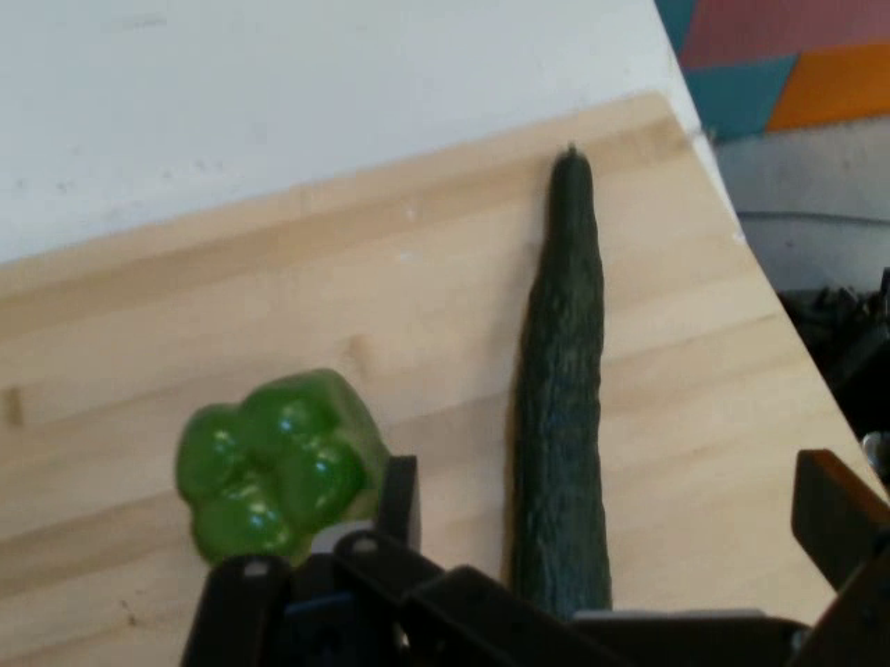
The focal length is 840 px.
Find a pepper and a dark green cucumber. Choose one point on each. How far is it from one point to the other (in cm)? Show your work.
Pepper: pixel (285, 464), depth ≈ 27.9 cm
Dark green cucumber: pixel (561, 556), depth ≈ 30.3 cm
Gap in the image plane ≈ 10.1 cm
Depth gap = 30.3 − 27.9 = 2.4 cm
Distance = √(gap in the image plane² + depth gap²) = √(10.1² + 2.4²) = 10.4 cm
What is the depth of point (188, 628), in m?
0.333
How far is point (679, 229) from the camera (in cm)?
40.9
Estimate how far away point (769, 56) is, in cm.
97.5
